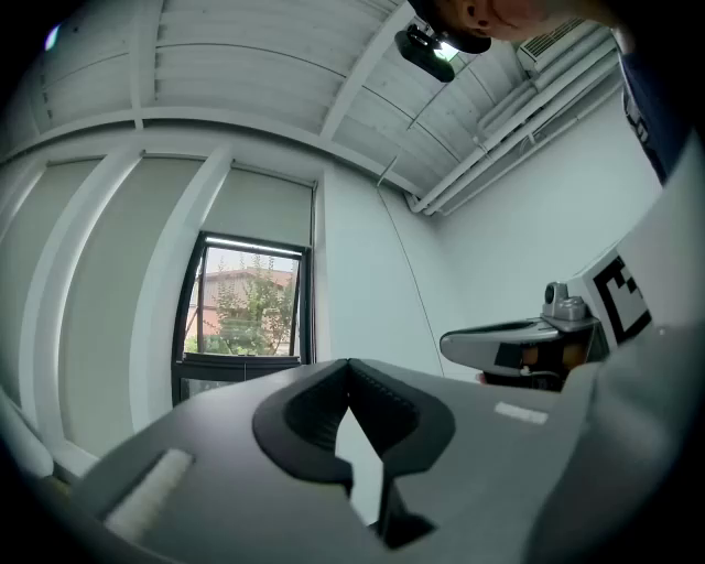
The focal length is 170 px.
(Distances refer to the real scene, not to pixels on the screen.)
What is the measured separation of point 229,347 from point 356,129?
79.20 inches

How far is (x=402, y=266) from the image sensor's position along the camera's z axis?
1.267 meters

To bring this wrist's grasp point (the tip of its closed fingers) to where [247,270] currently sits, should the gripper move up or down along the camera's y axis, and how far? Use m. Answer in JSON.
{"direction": "up", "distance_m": 0.117}

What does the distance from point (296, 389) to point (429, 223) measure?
2273 millimetres

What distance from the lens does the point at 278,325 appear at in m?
1.067

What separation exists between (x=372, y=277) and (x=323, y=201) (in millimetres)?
678

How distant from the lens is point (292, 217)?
1.181 meters

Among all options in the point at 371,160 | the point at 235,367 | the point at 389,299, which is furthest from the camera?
the point at 371,160

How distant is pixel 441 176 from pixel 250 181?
2073 mm

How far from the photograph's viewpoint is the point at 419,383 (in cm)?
6.7

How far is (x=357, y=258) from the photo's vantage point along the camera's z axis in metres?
1.054

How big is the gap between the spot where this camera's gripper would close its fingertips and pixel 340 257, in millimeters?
899

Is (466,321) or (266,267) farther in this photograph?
(466,321)

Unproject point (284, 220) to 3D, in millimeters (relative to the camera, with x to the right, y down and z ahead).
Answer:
(-475, -431, 1138)

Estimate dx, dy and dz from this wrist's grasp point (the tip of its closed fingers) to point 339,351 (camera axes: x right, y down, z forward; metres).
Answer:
(-0.055, 0.293, 0.645)

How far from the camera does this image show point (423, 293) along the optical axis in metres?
1.267

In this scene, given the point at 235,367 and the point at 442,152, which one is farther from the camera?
the point at 442,152

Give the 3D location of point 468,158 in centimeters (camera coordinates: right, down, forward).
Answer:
(131.0, -133.9, 135.2)

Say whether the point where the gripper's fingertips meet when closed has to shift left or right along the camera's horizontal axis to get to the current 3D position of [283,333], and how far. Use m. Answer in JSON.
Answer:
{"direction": "left", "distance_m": 0.460}

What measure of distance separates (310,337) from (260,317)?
1.231ft

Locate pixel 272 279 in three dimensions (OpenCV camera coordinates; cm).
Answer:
(-55.4, -0.2, 113.5)

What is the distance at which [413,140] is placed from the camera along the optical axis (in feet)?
4.400

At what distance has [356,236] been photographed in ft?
3.715

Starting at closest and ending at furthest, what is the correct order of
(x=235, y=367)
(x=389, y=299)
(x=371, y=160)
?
1. (x=235, y=367)
2. (x=389, y=299)
3. (x=371, y=160)

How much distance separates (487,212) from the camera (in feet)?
4.923

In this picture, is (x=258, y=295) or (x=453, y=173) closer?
(x=258, y=295)

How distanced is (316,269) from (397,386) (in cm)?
106.9
